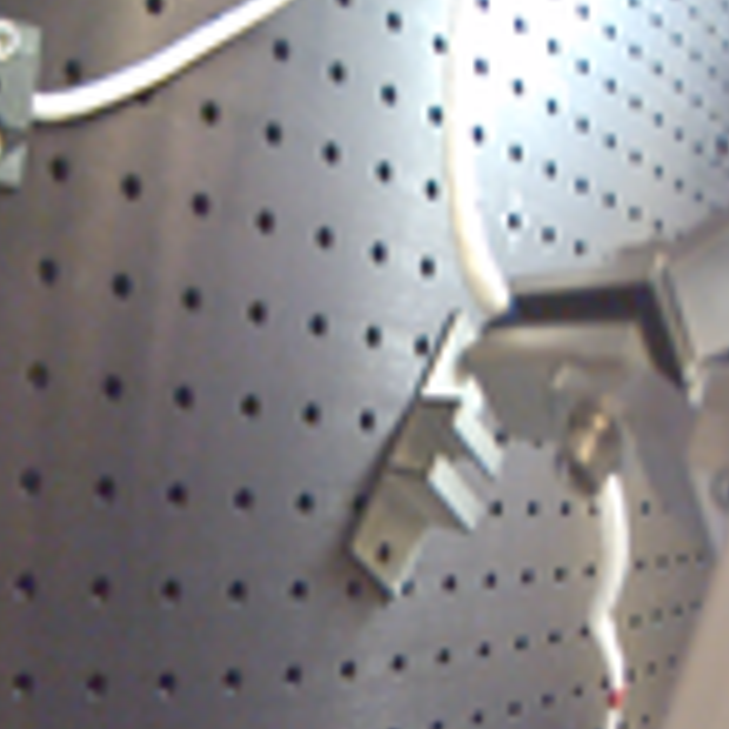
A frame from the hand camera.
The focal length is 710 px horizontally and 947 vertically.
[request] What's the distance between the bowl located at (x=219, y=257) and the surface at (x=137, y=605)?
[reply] I can't find the bowl in this picture.
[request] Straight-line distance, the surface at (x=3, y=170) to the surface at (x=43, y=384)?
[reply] That's roughly 2.2 inches.
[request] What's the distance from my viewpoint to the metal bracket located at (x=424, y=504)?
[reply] The depth is 10.6 inches.
